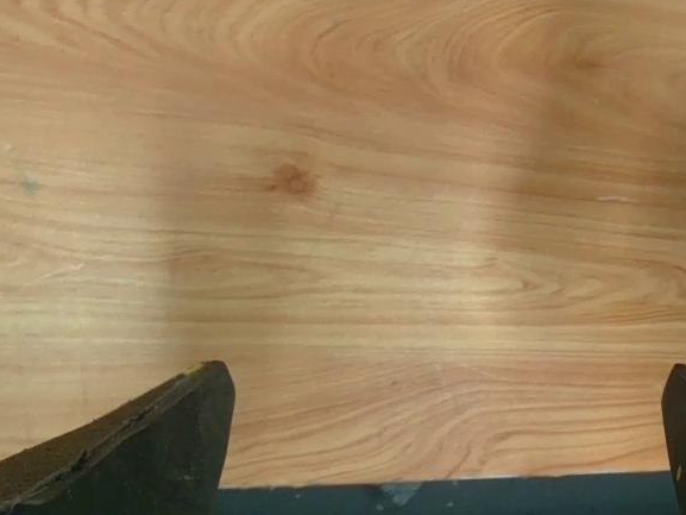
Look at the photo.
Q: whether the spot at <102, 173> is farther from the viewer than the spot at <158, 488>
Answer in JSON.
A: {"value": true}
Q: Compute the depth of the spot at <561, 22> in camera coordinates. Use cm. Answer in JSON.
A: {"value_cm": 30.3}
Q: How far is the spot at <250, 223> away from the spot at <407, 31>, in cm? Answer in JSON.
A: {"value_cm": 9.3}
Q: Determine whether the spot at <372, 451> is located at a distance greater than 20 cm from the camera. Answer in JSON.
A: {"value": true}
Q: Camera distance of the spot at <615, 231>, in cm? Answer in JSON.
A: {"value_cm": 31.1}
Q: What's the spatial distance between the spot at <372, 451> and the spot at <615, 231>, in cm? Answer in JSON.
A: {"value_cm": 13.4}
